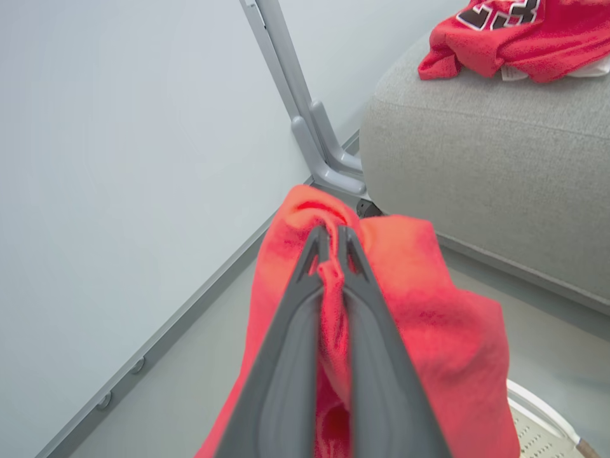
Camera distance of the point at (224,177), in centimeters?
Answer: 60.6
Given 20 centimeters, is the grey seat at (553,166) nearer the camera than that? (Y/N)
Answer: N
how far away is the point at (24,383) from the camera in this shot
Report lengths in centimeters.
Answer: 48.0
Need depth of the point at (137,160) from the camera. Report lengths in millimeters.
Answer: 490
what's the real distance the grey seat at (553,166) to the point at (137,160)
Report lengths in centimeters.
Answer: 55.1
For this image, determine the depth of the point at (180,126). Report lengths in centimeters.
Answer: 51.7
